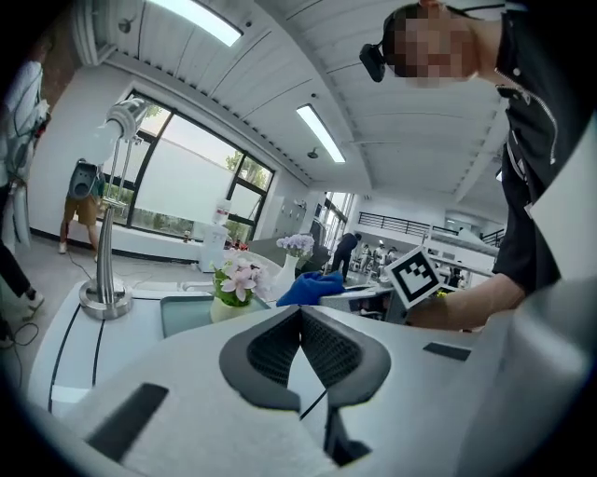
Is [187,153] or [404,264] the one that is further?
[187,153]

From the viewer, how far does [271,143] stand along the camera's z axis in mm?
2827

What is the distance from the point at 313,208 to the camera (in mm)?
4483

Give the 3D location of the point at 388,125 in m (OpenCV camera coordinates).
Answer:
(1.257, -1.559, 1.453)

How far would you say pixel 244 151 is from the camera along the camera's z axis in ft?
9.276

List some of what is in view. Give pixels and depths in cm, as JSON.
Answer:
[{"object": "cream pot", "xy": [226, 308], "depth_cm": 30.2}, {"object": "cloth", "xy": [312, 287], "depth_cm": 24.2}]

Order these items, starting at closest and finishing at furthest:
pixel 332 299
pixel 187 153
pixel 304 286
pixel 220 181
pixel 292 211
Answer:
pixel 332 299 → pixel 304 286 → pixel 187 153 → pixel 220 181 → pixel 292 211

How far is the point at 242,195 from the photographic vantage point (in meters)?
3.200

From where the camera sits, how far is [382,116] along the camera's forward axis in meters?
1.366

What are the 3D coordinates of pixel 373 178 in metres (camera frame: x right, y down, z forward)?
(1.791, -1.394, 2.977)

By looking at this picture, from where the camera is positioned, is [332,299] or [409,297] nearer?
[409,297]

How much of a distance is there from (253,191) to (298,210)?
1.253 meters

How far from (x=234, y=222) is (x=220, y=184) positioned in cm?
94.2

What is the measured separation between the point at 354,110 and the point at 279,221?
250.8cm

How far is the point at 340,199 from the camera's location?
454.1 centimetres

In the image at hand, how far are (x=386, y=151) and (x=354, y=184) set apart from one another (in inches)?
57.30

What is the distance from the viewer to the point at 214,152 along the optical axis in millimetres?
2406

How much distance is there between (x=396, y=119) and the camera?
1.304 metres
